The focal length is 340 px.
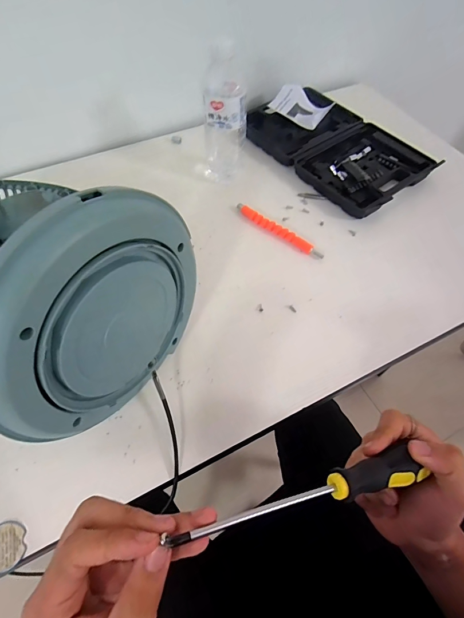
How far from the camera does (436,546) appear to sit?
0.937 feet

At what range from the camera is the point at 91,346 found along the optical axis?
29.5cm

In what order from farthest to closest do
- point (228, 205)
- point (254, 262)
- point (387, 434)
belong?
point (228, 205) > point (254, 262) > point (387, 434)

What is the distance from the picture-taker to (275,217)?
57.5cm

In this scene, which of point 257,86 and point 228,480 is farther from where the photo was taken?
point 228,480

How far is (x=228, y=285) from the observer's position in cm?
50.2

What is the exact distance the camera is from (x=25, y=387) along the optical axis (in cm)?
25.5

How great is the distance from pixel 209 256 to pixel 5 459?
0.361m

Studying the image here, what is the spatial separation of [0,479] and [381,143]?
30.29 inches

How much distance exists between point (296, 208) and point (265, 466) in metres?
0.777

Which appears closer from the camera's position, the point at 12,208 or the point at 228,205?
the point at 12,208

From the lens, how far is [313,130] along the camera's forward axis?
0.650 m

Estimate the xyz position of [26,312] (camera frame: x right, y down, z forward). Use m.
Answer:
(-0.139, 0.002, 0.231)

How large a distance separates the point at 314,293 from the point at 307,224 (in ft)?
0.445

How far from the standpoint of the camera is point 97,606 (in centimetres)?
21.2

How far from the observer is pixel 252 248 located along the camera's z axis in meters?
0.534

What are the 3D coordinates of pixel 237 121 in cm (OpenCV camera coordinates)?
(0.8, -27.9, 50.9)

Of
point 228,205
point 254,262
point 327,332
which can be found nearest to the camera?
point 327,332

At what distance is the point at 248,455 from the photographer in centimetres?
107.9

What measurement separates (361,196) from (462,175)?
0.239 metres

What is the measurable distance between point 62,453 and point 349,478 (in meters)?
0.314

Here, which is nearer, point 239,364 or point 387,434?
point 387,434

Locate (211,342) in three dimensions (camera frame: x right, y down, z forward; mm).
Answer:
(-27, 45, 459)
